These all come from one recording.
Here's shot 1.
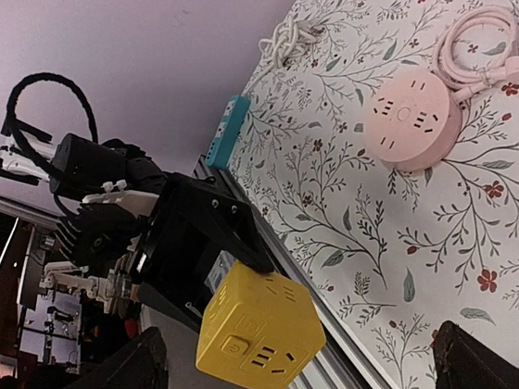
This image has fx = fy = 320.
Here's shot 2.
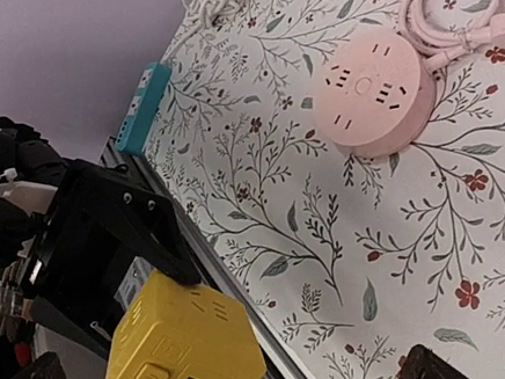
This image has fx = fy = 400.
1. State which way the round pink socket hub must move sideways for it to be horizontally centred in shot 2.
left
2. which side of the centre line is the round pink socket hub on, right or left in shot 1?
right
